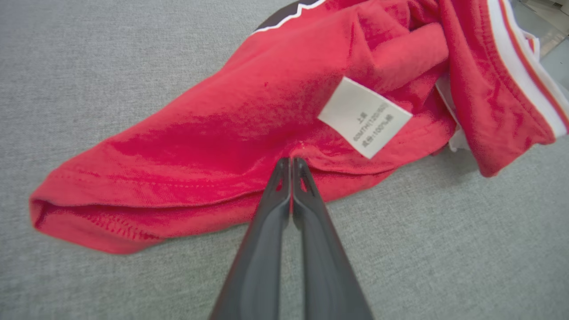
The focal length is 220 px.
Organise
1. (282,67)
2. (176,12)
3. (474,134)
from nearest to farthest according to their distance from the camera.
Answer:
(282,67) → (474,134) → (176,12)

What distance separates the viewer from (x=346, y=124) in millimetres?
98

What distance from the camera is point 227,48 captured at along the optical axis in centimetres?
18.3

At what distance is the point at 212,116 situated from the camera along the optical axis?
0.094 m

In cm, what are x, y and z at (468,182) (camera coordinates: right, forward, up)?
(14.0, 16.0, -2.3)

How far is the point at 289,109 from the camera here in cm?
9.7

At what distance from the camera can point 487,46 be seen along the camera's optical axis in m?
0.127

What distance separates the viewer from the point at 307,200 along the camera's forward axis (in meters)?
0.078

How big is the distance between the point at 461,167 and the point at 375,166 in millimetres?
95

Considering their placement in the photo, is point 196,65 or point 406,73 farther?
point 196,65

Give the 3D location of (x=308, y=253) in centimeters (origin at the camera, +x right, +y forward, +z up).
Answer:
(0.7, 6.5, -3.0)

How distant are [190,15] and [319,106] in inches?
7.21

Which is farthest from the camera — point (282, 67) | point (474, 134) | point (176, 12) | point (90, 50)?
point (176, 12)

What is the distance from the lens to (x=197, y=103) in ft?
0.306

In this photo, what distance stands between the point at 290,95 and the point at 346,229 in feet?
0.263

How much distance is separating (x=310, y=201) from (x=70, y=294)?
107 millimetres

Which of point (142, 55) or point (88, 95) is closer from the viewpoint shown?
point (88, 95)

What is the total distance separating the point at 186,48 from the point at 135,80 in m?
0.050

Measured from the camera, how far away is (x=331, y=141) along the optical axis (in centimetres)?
11.5

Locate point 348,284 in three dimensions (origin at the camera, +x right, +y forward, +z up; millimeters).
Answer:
(17, 56, -35)

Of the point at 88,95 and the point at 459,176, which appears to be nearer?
the point at 88,95

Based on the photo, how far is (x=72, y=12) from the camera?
177mm

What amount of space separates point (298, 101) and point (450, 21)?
0.386 feet
